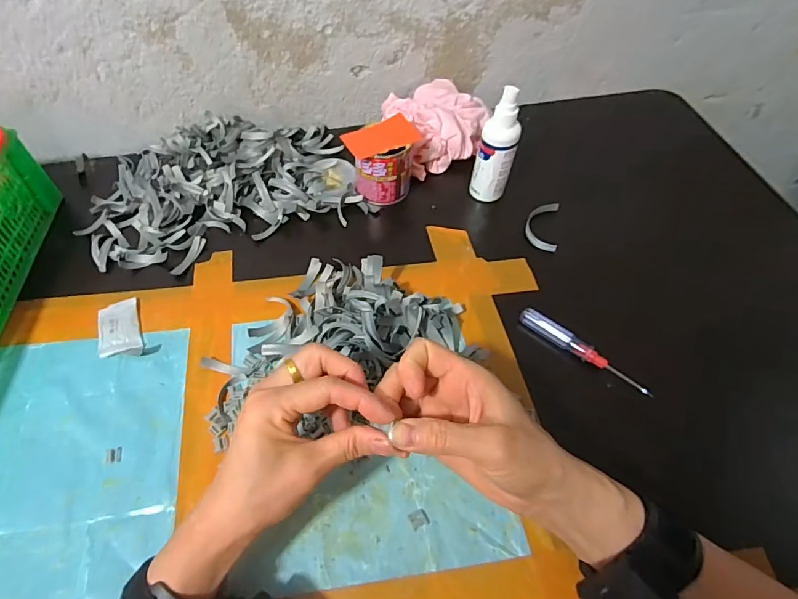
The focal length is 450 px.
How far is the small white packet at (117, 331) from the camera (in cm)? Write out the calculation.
Opposite edges: (133, 297), (133, 354)
Actual size across the view: about 5.8 cm
Apparent size = 354 - 297 = 57 px
Depth = focal length * actual size / apparent size = 450 * 5.8 / 57 = 45.8 cm
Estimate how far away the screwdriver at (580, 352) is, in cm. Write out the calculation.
Opposite edges: (519, 314), (651, 394)
Actual size across the view: about 14.0 cm
Apparent size = sqrt((651 - 519)^2 + (394 - 314)^2) = 154 px
Depth = focal length * actual size / apparent size = 450 * 14.0 / 154 = 40.9 cm
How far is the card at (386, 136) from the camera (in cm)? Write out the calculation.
Opposite edges: (349, 151), (415, 126)
Actual size across the view: about 7.8 cm
Apparent size = sqrt((415 - 349)^2 + (151 - 126)^2) = 71 px
Depth = focal length * actual size / apparent size = 450 * 7.8 / 71 = 49.4 cm
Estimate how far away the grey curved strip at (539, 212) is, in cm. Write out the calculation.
Opposite edges: (550, 203), (550, 253)
Actual size across the view: about 5.5 cm
Apparent size = 253 - 203 = 50 px
Depth = focal length * actual size / apparent size = 450 * 5.5 / 50 = 49.5 cm
